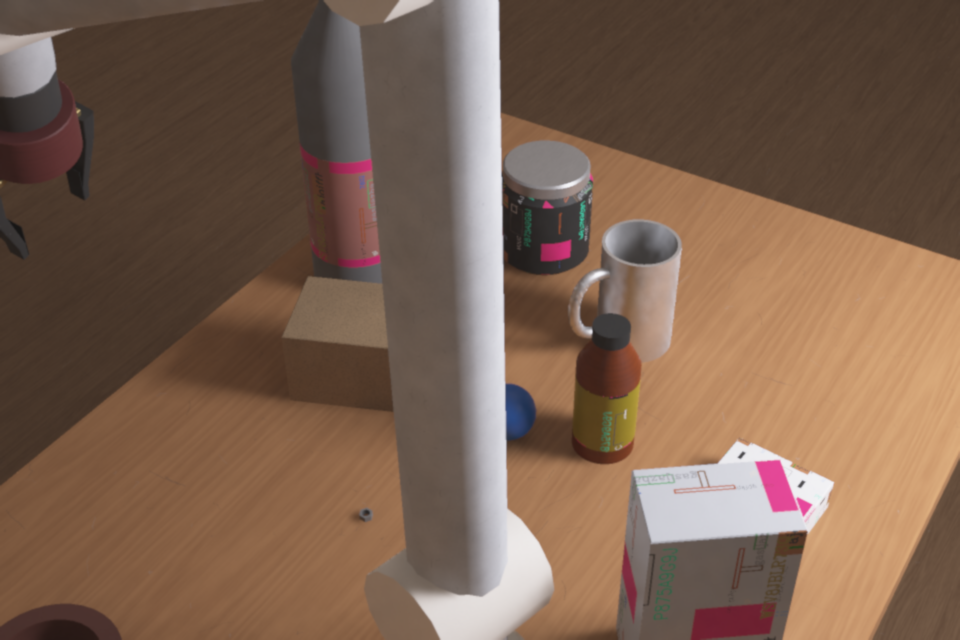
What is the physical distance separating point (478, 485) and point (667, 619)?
20.1 cm

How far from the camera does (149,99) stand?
114.87 inches

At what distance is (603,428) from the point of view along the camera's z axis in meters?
1.052

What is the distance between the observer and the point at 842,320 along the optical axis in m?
1.217

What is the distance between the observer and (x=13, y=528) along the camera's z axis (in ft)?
3.375

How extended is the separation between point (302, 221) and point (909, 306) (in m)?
1.536

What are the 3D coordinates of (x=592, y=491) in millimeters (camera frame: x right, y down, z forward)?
(90, 138, 1056)

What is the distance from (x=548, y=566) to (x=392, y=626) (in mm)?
104

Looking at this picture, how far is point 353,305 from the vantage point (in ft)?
3.679

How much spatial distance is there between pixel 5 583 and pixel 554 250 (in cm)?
56.5

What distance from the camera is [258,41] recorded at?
3.121 metres

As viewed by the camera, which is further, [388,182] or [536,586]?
[536,586]

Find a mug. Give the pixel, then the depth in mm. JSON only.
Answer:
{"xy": [635, 284], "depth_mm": 1117}

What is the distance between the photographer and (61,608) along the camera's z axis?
3.083 feet

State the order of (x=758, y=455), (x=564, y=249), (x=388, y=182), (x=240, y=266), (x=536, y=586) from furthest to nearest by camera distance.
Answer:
1. (x=240, y=266)
2. (x=564, y=249)
3. (x=758, y=455)
4. (x=536, y=586)
5. (x=388, y=182)

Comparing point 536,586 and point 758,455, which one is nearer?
point 536,586

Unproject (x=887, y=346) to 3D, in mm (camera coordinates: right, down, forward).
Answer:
(369, 24, 1189)

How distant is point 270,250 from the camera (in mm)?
2490
